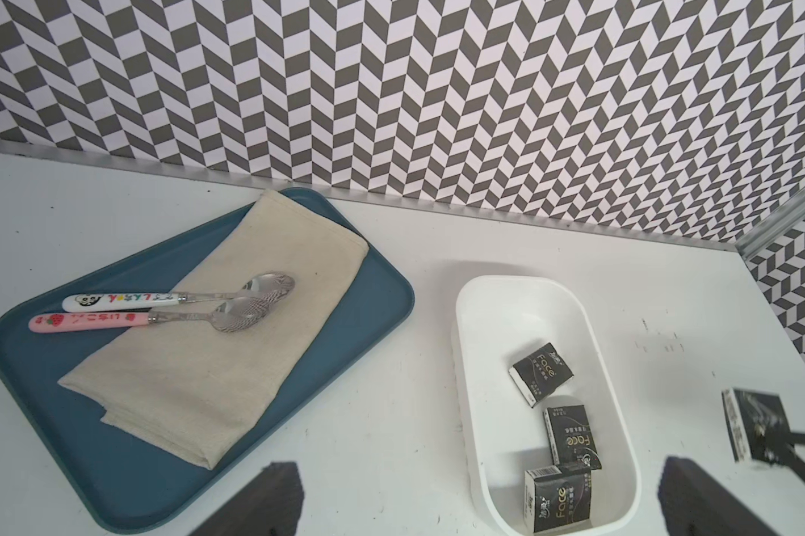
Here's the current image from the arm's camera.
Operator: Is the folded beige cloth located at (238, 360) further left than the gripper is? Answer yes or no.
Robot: Yes.
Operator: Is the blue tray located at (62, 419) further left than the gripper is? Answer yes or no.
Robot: Yes.
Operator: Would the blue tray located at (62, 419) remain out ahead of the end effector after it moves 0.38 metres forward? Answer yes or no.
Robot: No.
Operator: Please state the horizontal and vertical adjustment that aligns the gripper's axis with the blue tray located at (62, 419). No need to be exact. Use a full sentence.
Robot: The in-plane displacement from the gripper axis to the blue tray located at (62, 419) amounts to 32 centimetres left and 17 centimetres down.
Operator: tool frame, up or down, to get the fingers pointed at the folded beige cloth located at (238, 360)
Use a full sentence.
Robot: In the gripper's frame, pointing straight at the folded beige cloth located at (238, 360) requires the gripper to move down.
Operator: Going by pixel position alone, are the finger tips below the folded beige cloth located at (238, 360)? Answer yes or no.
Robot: Yes.
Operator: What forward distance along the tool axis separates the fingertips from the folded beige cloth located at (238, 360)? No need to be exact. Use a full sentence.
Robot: Counting only the direction the gripper points, the folded beige cloth located at (238, 360) is ahead of the jaw tips by 22 centimetres.
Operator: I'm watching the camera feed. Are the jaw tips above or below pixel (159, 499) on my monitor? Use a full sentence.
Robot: In the photo, the jaw tips are above pixel (159, 499).
